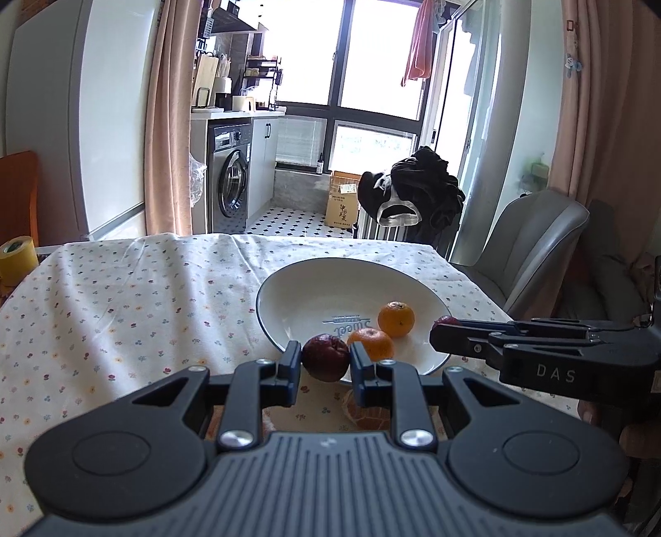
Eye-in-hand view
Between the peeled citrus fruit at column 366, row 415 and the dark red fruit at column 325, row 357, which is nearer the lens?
The dark red fruit
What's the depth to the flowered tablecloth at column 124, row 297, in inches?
12.6 inches
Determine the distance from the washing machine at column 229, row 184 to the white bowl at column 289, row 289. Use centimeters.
163.3 centimeters
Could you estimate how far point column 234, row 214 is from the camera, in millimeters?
1985 millimeters
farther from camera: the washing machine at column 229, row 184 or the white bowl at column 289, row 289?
The washing machine
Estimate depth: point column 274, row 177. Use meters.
2.786 meters
